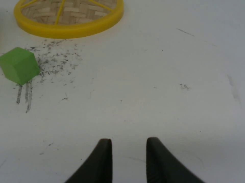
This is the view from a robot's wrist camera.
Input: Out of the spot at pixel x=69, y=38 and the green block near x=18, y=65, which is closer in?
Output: the green block near x=18, y=65
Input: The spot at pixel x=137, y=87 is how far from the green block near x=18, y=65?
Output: around 5.7 inches
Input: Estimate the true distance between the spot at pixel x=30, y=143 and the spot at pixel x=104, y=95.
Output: around 3.8 inches
